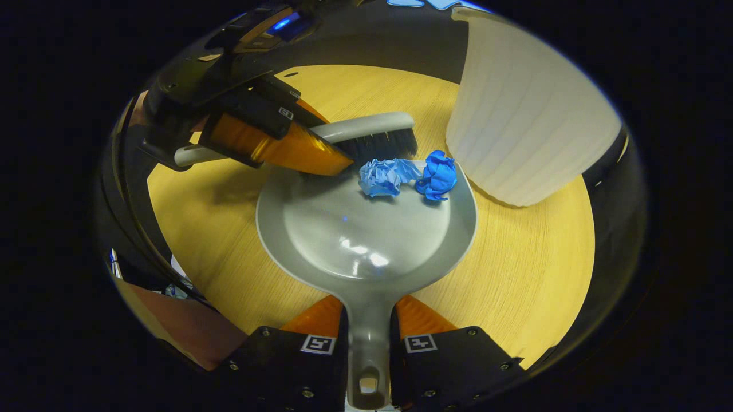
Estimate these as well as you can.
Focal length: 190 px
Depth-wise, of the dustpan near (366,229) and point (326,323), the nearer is point (326,323).
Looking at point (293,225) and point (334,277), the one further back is point (293,225).
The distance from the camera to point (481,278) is 6.5 inches.
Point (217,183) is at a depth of 9.1 inches.
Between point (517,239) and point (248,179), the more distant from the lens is point (248,179).
